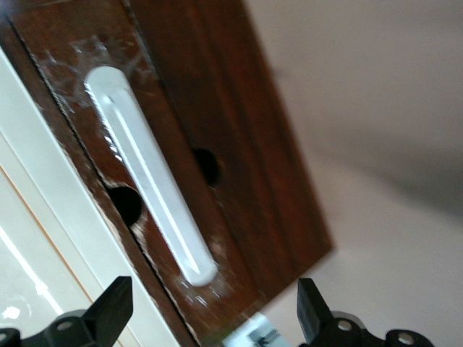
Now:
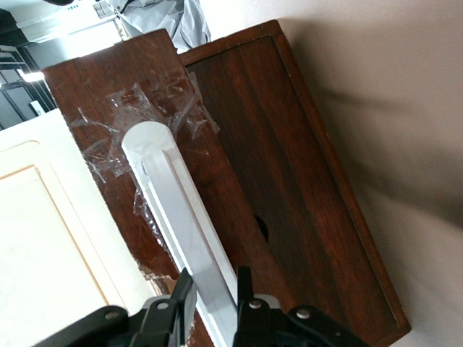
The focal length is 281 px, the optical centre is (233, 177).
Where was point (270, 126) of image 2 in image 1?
[223, 63]
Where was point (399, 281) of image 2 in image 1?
[330, 207]
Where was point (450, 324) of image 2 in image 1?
[368, 229]
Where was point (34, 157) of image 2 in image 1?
out of view
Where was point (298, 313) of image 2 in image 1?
on the gripper
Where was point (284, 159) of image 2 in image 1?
[236, 97]
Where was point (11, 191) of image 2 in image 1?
out of view
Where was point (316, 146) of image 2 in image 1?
[264, 87]
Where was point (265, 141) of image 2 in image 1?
[219, 78]
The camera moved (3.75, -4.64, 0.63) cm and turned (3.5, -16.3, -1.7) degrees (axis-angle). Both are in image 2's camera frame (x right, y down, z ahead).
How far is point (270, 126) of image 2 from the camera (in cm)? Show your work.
Same point in image 1: (223, 63)
Lens distortion: small
Corrected for the turn = (223, 63) rotated by (-3.5, 16.3, 1.7) degrees = (307, 80)
Disparity in y = 80 - 126 = -46 px
Pixels from centre = 80 - 177 = -97 px
Depth = (focal length * move down - pixels from centre * move ahead) / disparity = (281 * (-4.64) - (-97) * 0.63) / (-46) = (-1303.84 - (-61.11)) / (-46) = -1242.73 / (-46) = 27.0 cm
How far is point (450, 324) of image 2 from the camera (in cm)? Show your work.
Same point in image 1: (368, 229)
Lens distortion: small
Corrected for the turn = (368, 229) rotated by (-3.5, 16.3, 1.7) degrees = (487, 267)
Disparity in y = 267 - 324 = -57 px
Pixels from centre = 267 - 177 = 90 px
Depth = (focal length * move down - pixels from centre * move ahead) / disparity = (281 * (-4.64) - 90 * 0.63) / (-57) = (-1303.84 - 56.7) / (-57) = -1360.54 / (-57) = 23.9 cm
